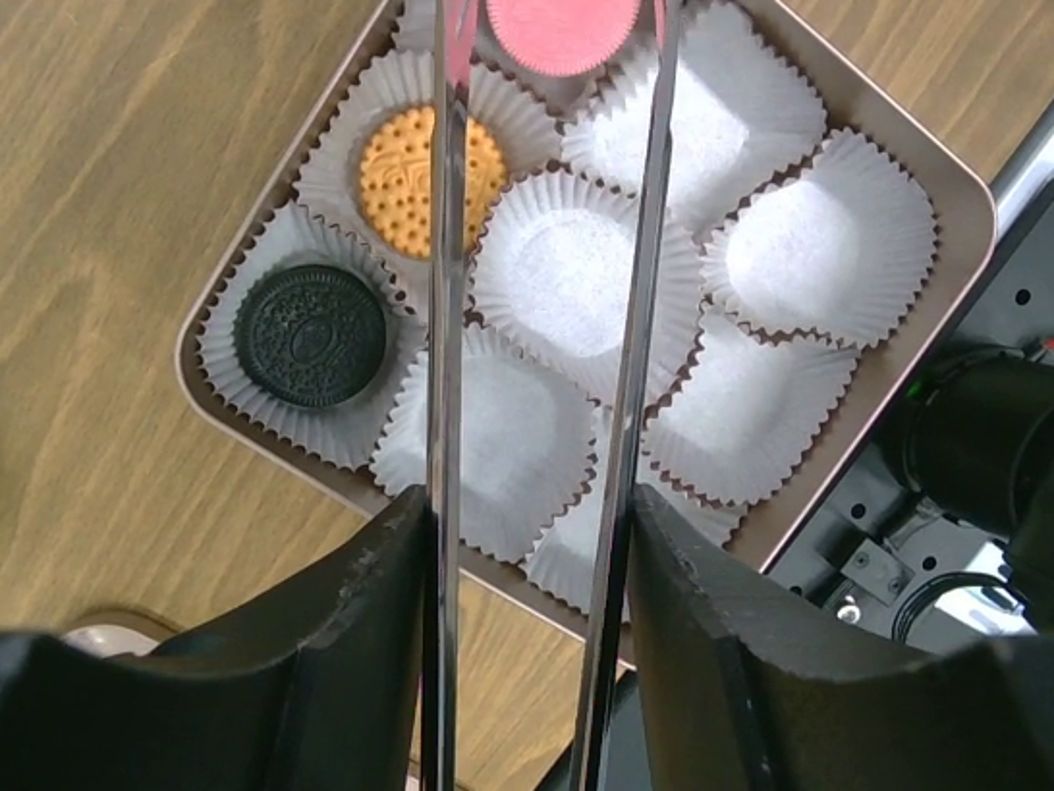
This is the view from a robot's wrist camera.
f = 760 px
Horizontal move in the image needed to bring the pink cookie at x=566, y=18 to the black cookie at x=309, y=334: left.
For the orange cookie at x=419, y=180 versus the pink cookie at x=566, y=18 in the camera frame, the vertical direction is down.
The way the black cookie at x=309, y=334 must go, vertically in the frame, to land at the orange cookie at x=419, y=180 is up.
